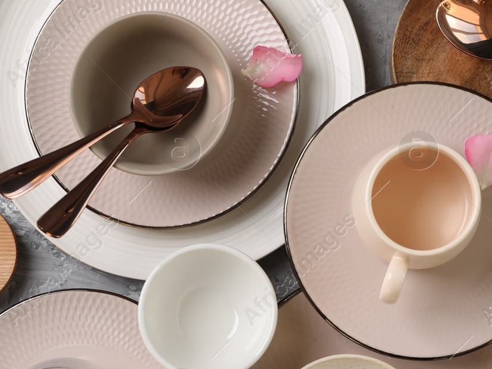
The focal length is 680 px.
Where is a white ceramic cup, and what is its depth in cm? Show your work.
Pixel: (415, 209)
Endpoints: (381, 299), (442, 144)
Span in pixels = √((442 - 381)² + (299 - 144)²) = 167 px
Actual span ≈ 10.2 cm
Depth = focal length · actual span / span in pixels = 680 · 10.2 / 167 = 41.5 cm
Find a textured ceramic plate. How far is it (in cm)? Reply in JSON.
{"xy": [448, 286], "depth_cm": 42.4}
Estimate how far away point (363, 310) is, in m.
0.422
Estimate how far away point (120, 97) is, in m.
0.445
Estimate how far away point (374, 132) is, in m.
0.425
